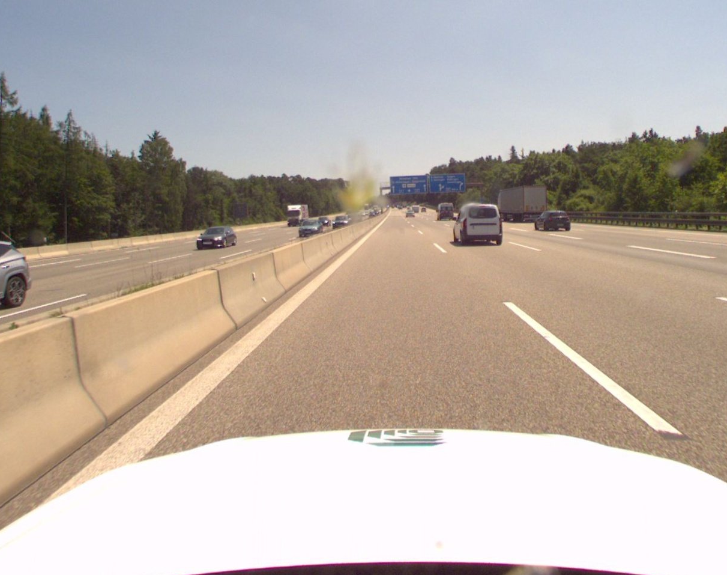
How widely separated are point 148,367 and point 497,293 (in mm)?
6878

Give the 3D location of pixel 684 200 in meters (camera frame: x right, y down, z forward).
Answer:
(27.15, -7.21, 47.52)

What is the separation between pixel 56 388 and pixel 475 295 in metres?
7.54

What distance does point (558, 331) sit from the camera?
7305 mm

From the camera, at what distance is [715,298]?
30.7 feet

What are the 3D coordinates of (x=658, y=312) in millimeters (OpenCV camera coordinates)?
(4297, 335, 8377)

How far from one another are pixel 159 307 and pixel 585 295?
283 inches

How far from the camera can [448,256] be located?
19.5 m

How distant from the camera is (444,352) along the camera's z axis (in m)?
6.42

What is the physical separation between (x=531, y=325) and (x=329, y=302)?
12.5 ft

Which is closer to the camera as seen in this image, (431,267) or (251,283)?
(251,283)

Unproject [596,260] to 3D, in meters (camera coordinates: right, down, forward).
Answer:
(6.78, -0.79, 16.65)

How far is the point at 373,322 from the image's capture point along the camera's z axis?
820 cm

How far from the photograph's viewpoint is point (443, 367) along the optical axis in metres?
5.82

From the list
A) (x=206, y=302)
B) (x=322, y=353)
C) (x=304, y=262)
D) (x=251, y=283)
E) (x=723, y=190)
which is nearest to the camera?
(x=322, y=353)

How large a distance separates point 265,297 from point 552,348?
505cm

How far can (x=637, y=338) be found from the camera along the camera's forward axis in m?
6.82

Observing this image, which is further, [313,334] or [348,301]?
[348,301]

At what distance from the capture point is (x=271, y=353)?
21.5ft

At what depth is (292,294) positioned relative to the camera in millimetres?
11242

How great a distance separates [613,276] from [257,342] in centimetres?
885

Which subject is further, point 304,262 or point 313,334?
point 304,262

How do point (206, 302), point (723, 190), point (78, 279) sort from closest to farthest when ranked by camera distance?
1. point (206, 302)
2. point (78, 279)
3. point (723, 190)
